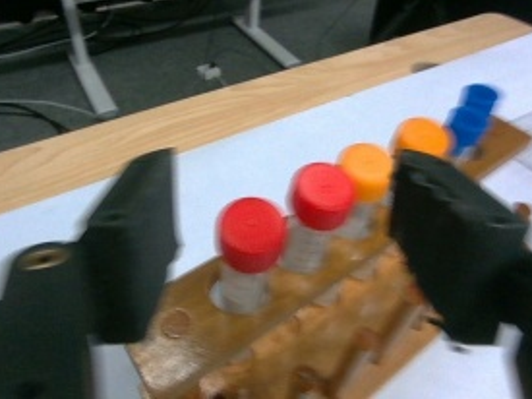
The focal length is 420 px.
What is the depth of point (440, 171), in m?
0.088
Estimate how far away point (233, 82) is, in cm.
160.6
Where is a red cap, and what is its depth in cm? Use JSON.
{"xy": [252, 221], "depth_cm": 12.4}
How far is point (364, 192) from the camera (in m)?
0.152
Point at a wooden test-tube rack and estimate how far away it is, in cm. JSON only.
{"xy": [213, 353], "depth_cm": 14.1}
